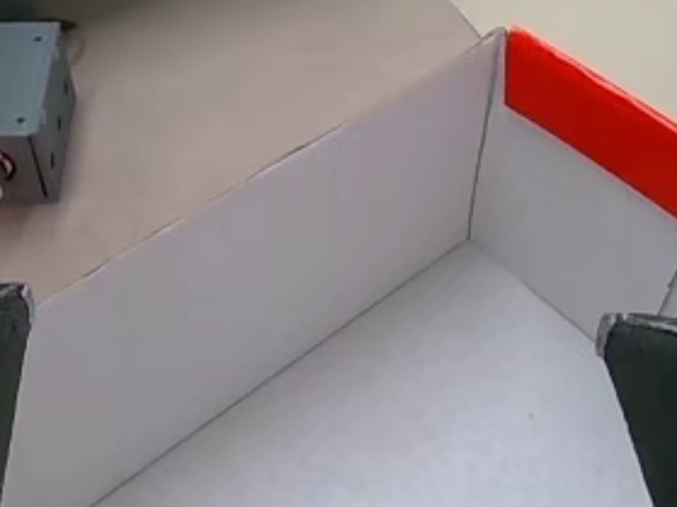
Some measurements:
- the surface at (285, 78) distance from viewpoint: 36.9 cm
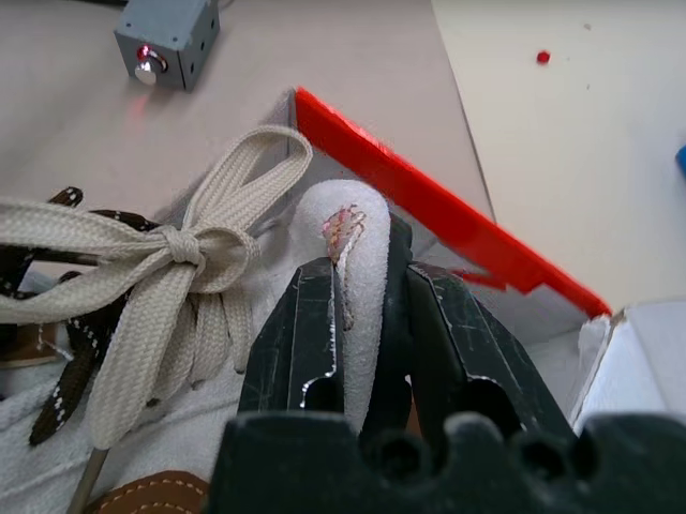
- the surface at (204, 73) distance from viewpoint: 26.0 cm
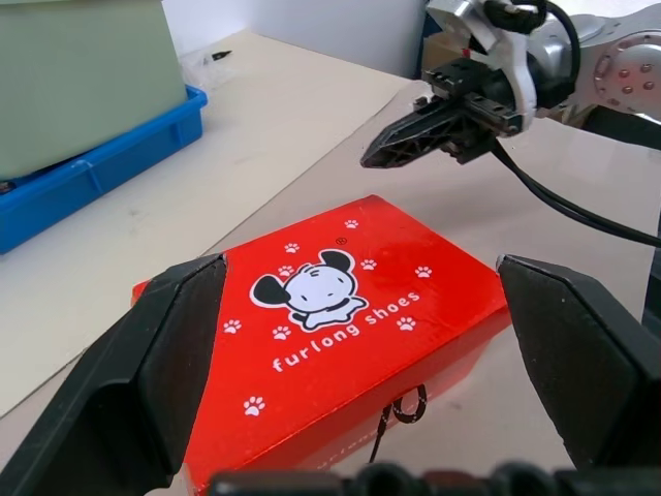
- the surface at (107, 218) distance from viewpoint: 43.3 cm
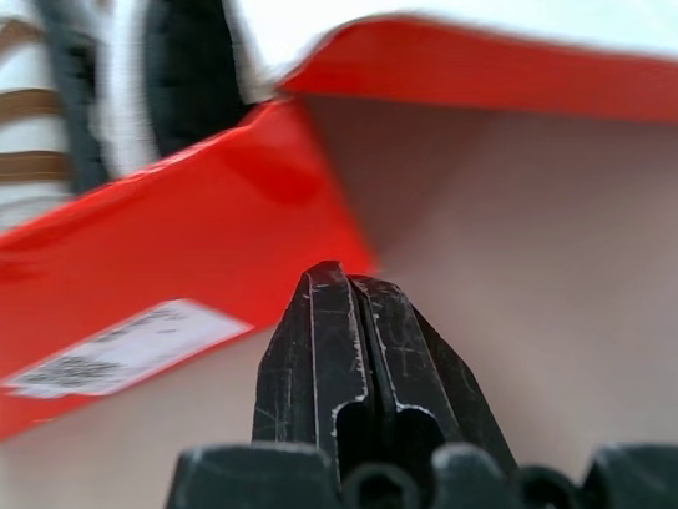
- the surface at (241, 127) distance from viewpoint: 7.4 cm
